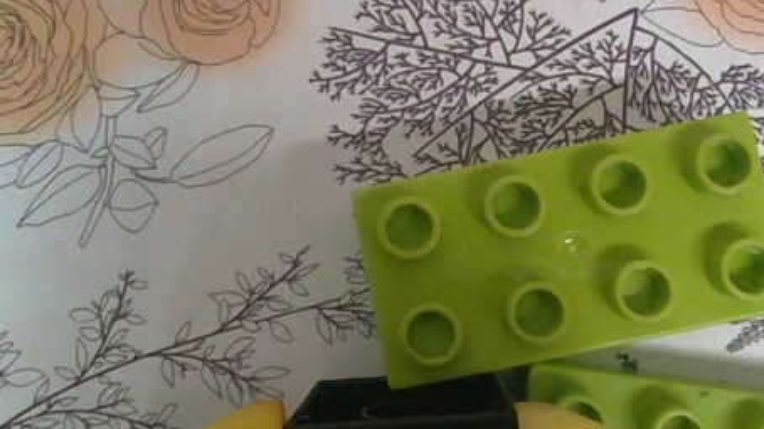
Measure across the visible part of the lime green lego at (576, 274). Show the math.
Actual span ≈ 3.1 cm
Edge pixels: (551, 150), (592, 349)
Span in pixels = √((592 - 551)² + (349 - 150)²) = 203 px
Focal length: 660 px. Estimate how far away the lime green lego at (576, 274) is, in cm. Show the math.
Distance from the camera = focal length × actual span / span in pixels = 660 × 3.1 / 203 = 10.1 cm
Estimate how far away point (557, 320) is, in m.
0.098
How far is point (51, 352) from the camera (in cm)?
11.9
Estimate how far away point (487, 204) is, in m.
0.097
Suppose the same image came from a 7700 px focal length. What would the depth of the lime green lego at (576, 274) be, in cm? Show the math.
Distance from the camera = focal length × actual span / span in pixels = 7700 × 3.1 / 203 = 117.6 cm
